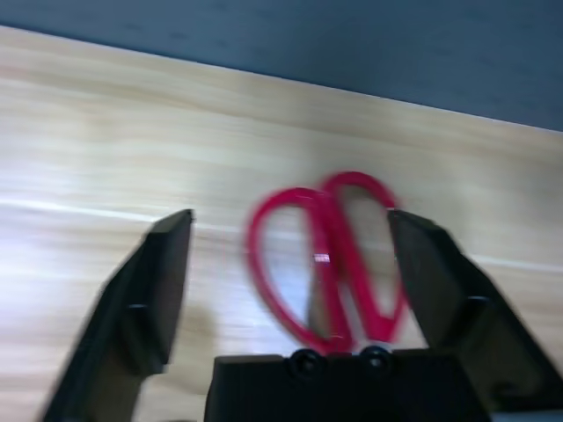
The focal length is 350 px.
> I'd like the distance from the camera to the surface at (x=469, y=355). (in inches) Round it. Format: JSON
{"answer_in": 3}
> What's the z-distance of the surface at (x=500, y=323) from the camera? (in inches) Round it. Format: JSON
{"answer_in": 3}
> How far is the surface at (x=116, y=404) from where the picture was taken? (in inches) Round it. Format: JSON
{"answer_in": 3}
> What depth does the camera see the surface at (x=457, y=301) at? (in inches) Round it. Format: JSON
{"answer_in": 3}
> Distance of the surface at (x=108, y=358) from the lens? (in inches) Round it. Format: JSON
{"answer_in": 3}
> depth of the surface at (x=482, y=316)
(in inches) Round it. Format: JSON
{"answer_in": 3}
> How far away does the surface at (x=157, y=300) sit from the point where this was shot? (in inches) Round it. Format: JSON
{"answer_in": 3}
